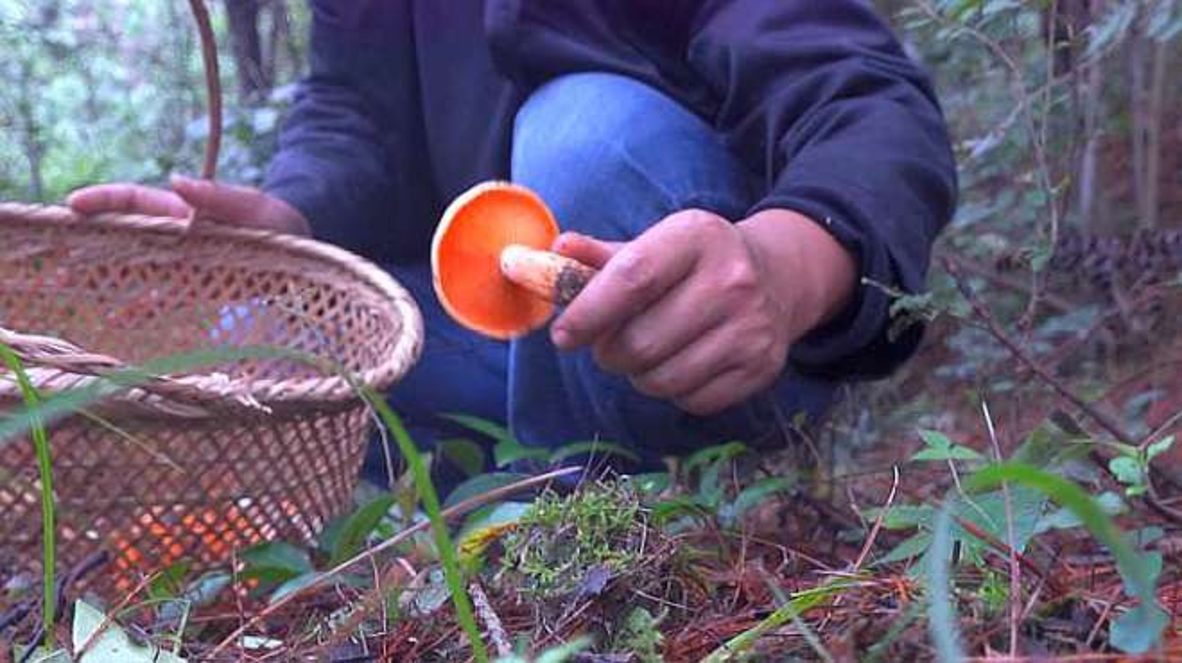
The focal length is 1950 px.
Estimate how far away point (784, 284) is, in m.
0.994
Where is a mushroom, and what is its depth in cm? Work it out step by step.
Pixel: (501, 262)
Edges: (463, 194), (538, 327)
Span in pixels = √((538 − 463)² + (327 − 194)²) = 153 px
Real span ≈ 8.1 cm
Depth = focal length × real span ÷ span in pixels = 1950 × 8.1 ÷ 153 = 103.2 cm
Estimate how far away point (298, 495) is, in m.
1.071
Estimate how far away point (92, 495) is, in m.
1.022
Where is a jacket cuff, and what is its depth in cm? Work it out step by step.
Pixel: (867, 301)
Edges: (822, 190), (869, 378)
Span in pixels = √((869 − 822)² + (378 − 190)²) = 194 px
Real span ≈ 10.6 cm
Depth = focal length × real span ÷ span in pixels = 1950 × 10.6 ÷ 194 = 106.5 cm
